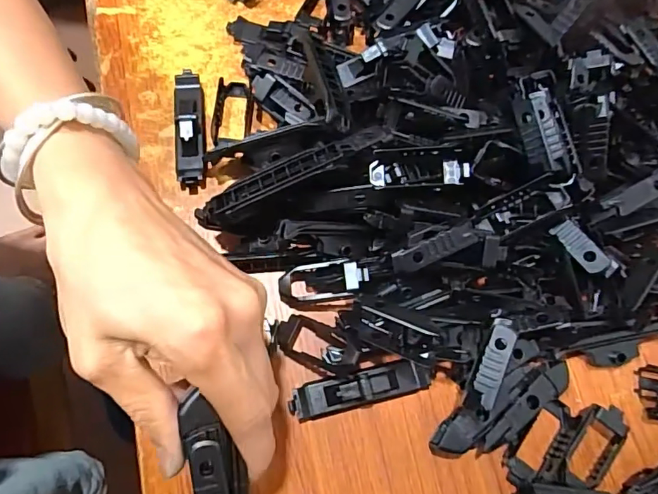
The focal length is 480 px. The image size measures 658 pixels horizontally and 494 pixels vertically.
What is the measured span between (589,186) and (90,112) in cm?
25.4

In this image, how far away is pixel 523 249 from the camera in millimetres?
264

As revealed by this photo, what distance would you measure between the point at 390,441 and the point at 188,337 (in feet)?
0.515

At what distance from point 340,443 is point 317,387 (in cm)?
3.2

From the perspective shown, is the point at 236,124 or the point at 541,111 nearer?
the point at 541,111

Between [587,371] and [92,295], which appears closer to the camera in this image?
[92,295]

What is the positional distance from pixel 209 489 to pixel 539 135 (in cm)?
23.3

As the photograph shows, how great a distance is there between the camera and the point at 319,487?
0.252m

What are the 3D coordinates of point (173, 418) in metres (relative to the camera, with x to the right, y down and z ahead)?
(-0.059, 0.064, 0.176)

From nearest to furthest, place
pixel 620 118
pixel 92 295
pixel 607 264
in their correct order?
pixel 92 295 < pixel 607 264 < pixel 620 118

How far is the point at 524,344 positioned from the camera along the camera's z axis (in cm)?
26.3

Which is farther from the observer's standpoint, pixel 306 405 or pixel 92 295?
pixel 306 405

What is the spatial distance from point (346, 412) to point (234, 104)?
0.208m

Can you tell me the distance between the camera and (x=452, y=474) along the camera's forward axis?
0.262m

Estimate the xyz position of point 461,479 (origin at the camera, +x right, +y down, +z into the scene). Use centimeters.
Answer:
(7.2, 12.6, 26.1)

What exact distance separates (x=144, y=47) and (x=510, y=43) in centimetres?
23.9

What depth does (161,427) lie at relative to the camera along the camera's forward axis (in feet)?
0.573

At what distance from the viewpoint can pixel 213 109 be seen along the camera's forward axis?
0.313 m

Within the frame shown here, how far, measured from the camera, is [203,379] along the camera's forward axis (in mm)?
159

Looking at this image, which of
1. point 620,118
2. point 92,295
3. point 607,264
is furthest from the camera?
point 620,118

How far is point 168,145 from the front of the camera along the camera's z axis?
0.997ft

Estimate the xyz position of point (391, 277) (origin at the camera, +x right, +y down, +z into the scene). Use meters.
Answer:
(0.034, 0.017, 0.266)

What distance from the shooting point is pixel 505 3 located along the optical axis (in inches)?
12.37
